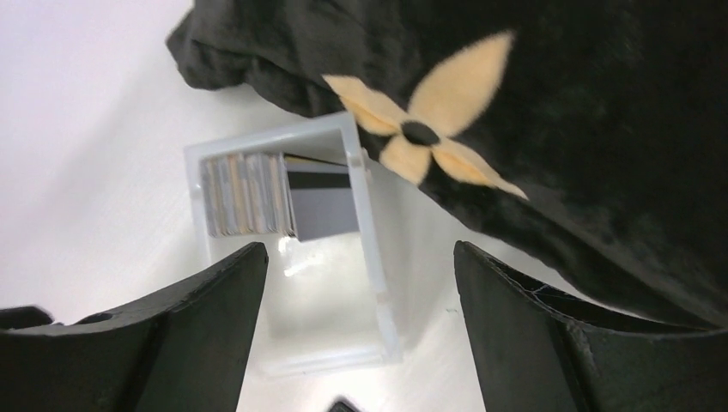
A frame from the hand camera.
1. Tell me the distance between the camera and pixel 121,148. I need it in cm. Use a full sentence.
Pixel 121,148 appears at a camera distance of 34.3 centimeters.
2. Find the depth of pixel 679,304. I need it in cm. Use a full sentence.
The camera's distance to pixel 679,304 comes out to 21.1 centimeters.
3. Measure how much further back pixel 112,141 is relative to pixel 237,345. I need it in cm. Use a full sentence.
Relative to the camera, pixel 112,141 is deeper than pixel 237,345 by 23.0 centimeters.
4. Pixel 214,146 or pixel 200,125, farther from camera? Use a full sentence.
When pixel 214,146 and pixel 200,125 are compared by camera distance, the farther is pixel 200,125.
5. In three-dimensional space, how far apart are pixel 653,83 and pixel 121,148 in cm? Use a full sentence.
Measured in 3D, the distance from pixel 653,83 to pixel 121,148 is 39.3 centimeters.
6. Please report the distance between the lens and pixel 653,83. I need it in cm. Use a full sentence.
Seen from the camera, pixel 653,83 lies at a depth of 14.6 centimeters.
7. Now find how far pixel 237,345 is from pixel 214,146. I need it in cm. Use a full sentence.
The 3D distance between pixel 214,146 and pixel 237,345 comes to 17.6 centimeters.
